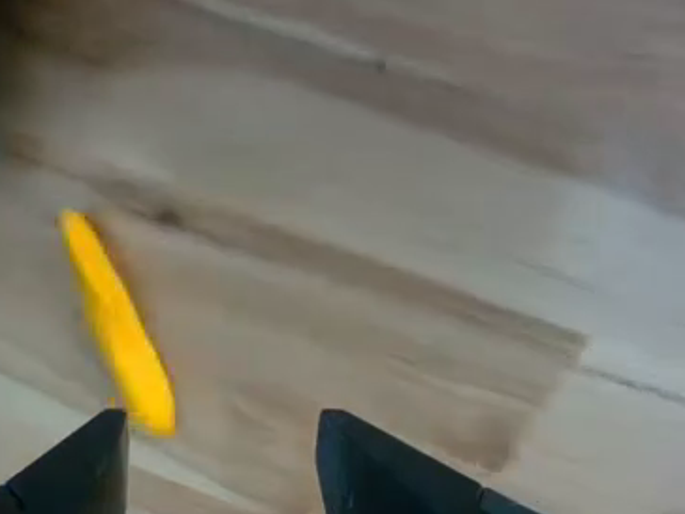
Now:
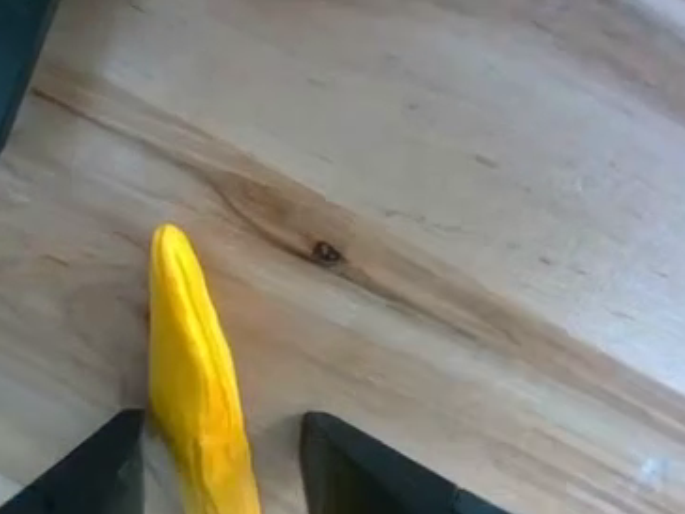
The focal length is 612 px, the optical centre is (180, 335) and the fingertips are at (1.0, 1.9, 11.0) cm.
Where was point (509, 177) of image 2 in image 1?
[268, 155]
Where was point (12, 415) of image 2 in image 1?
[26, 345]
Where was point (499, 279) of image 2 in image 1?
[279, 218]
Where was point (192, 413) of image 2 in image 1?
[113, 338]
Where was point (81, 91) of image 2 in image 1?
[15, 143]
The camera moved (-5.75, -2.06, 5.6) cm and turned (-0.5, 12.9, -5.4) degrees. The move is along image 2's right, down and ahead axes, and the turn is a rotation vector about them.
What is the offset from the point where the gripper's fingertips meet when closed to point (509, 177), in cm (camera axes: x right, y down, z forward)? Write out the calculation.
Match in image 1: (268, 155)
Lens distortion: small
With the camera's turn undone = (268, 155) rotated by (0.5, -12.9, 5.4) degrees = (146, 154)
Disparity in x = 146 - 509 = -363 px
Pixels from centre = 146 - 180 = -34 px
Depth = (focal length * move right - pixels from centre * move ahead) / disparity = (612 * (-5.75) - (-34) * 5.6) / (-363) = (-3519 - (-190.4)) / (-363) = -3328.6 / (-363) = 9.2 cm
Right of the camera = (x - centre x) * depth / focal length = (509 - 180) * 9.2 / 612 = 4.9 cm
Down from the camera = (y - centre y) * depth / focal length = (177 - 335) * 9.2 / 612 = -2.4 cm
From the fingertips = (right, down, depth) - fingertips = (4.9, -2.4, 9.2) - (1.0, 1.9, 11.0) = (3.9, -4.3, -1.8) cm
Between the fingers? no
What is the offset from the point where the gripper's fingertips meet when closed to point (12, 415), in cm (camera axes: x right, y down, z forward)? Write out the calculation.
Match in image 1: (26, 345)
Lens distortion: small
With the camera's turn undone = (26, 345) rotated by (0.5, -12.9, 5.4) degrees = (-132, 318)
Disparity in x = -132 - 12 = -144 px
Pixels from centre = -132 - 180 = -312 px
Depth = (focal length * move right - pixels from centre * move ahead) / disparity = (612 * (-5.75) - (-312) * 5.6) / (-144) = (-3519 - (-1747.2)) / (-144) = -1771.8 / (-144) = 12.3 cm
Right of the camera = (x - centre x) * depth / focal length = (12 - 180) * 12.3 / 612 = -3.4 cm
Down from the camera = (y - centre y) * depth / focal length = (415 - 335) * 12.3 / 612 = 1.6 cm
From the fingertips = (right, down, depth) - fingertips = (-3.4, 1.6, 12.3) - (1.0, 1.9, 11.0) = (-4.4, -0.3, 1.3) cm
Between the fingers? maybe
